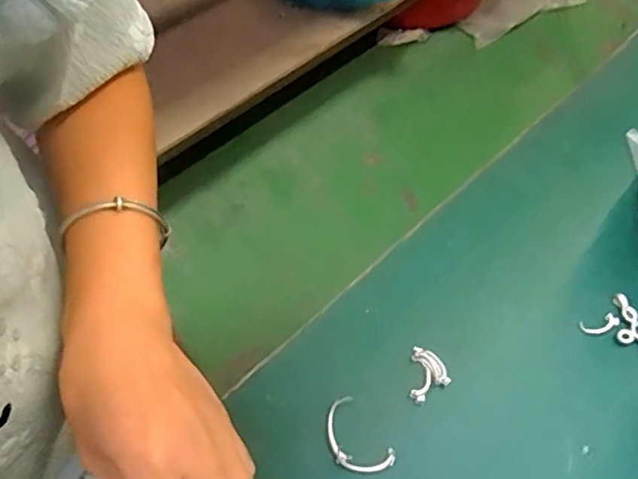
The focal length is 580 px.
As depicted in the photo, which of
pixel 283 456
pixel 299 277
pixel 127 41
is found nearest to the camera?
pixel 283 456

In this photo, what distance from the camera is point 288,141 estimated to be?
130.1 centimetres

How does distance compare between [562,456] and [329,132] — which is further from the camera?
[329,132]

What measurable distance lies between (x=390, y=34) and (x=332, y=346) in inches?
48.23

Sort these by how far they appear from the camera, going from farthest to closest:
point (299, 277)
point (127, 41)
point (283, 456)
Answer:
1. point (299, 277)
2. point (127, 41)
3. point (283, 456)

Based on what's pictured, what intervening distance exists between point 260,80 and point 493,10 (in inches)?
25.12

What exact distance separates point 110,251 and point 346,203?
971 millimetres

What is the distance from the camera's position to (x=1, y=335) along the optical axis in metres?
0.235

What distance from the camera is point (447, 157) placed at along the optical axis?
1279 millimetres

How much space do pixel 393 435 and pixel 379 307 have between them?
0.072 meters

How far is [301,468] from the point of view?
0.296m

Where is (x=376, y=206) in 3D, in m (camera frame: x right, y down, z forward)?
(0.123, -0.070, 1.251)

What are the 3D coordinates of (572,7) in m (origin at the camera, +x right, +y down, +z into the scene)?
(0.617, -0.562, 1.417)

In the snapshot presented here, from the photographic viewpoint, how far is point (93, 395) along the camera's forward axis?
0.255m

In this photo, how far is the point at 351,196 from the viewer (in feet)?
4.149

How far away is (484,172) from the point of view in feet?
1.289

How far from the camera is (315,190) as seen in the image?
1.260 m

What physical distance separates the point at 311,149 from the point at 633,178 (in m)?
0.949

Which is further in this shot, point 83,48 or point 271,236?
point 271,236

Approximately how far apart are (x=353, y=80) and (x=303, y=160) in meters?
0.257

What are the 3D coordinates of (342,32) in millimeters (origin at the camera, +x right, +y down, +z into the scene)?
(48, -418, 1175)

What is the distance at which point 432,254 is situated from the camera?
358 millimetres

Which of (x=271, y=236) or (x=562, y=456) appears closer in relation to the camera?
(x=562, y=456)
